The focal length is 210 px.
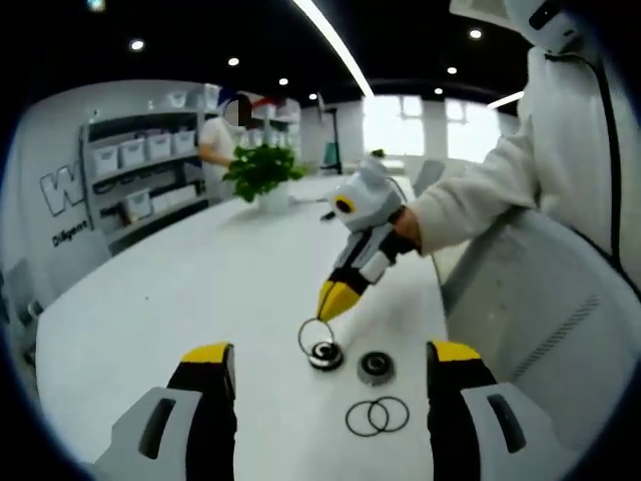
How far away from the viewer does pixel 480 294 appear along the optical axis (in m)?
0.263

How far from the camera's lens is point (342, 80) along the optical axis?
3798 mm

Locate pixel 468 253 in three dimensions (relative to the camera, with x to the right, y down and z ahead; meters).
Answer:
(0.244, 0.012, 0.307)

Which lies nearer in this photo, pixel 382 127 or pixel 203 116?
pixel 203 116

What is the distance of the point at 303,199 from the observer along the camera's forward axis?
1.050m

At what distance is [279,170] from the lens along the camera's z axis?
0.779m

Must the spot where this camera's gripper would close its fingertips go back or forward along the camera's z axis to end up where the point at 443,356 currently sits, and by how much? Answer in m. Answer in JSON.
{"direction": "back", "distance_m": 0.030}

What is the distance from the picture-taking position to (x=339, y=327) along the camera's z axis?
28.9 cm

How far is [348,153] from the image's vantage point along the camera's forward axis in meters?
4.785

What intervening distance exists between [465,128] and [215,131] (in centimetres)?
512.1

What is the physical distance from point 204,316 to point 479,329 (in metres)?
0.441

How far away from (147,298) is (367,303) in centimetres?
48.1

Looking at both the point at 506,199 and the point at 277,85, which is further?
the point at 277,85

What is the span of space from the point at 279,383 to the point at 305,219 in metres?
0.601

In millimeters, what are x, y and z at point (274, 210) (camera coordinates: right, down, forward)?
(-219, -149, 883)

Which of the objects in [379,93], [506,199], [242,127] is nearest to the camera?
[506,199]

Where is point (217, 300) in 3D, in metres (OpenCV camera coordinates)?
(-0.205, 0.102, 0.357)

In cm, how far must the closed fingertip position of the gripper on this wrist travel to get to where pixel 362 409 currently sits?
12.9

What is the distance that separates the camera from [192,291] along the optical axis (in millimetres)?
386

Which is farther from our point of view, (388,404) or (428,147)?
(428,147)

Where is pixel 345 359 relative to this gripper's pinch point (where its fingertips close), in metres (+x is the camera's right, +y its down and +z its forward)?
(0.020, 0.082, 0.122)

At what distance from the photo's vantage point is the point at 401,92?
12.733 feet

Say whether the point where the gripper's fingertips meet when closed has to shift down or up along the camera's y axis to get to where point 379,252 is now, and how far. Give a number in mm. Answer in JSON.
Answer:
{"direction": "up", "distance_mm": 52}

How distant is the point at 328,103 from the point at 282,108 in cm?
152.0

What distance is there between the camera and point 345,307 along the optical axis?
22.2cm

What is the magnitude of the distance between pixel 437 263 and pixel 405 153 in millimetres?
4814

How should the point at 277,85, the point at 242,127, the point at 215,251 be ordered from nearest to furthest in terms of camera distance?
the point at 215,251, the point at 242,127, the point at 277,85
